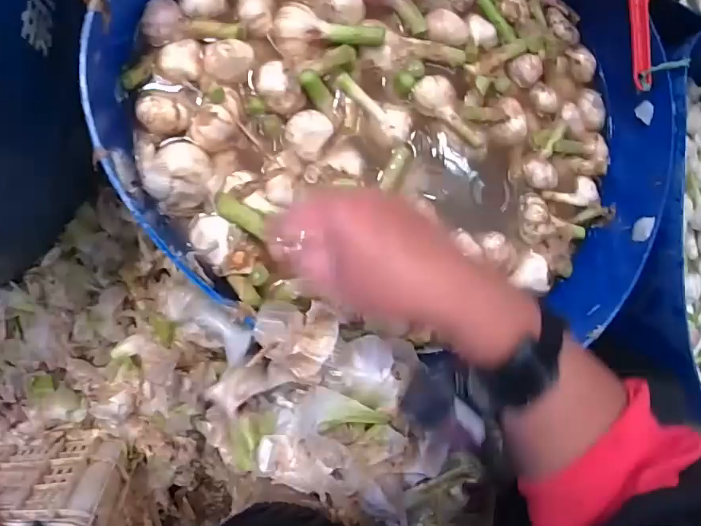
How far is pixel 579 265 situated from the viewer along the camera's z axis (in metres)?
0.535

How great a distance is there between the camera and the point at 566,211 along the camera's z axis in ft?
1.784

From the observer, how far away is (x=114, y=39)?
37.8 centimetres

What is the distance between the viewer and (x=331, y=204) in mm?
267

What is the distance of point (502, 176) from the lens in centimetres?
52.0

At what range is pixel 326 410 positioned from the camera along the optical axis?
361 millimetres

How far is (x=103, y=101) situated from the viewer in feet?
1.260

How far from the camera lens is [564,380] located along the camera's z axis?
249 millimetres

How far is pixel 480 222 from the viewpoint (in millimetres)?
528
